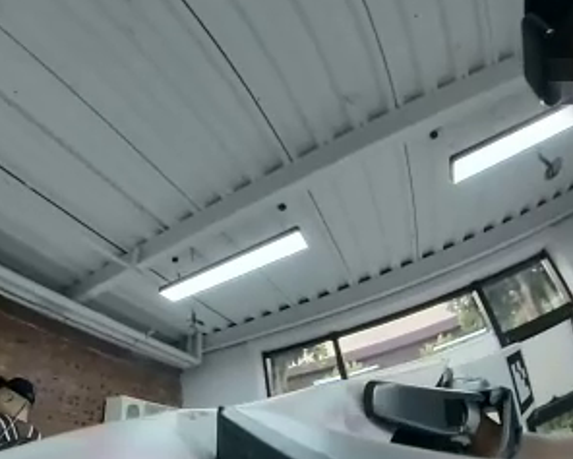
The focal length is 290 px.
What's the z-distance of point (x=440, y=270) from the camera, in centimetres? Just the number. 283.1
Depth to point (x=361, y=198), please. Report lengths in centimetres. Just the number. 217.4
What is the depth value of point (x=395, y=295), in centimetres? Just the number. 298.0
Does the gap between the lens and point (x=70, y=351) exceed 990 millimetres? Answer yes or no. Yes.
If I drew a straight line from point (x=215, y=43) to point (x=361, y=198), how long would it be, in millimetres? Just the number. 1393
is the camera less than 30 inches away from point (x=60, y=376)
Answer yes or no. No.
